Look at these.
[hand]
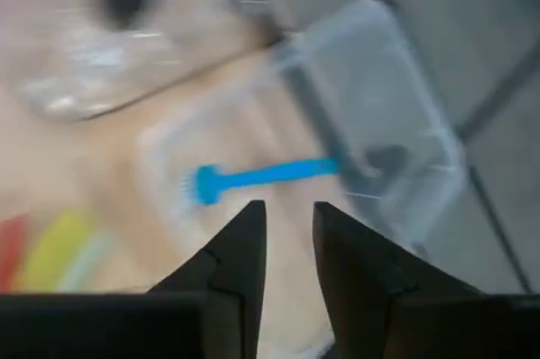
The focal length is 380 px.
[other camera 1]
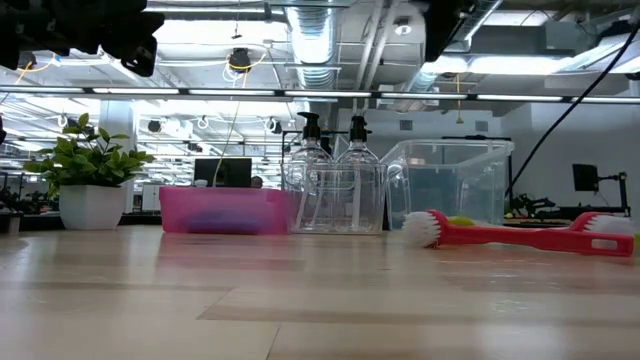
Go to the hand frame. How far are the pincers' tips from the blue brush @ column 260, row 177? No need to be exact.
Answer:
Around 30 cm
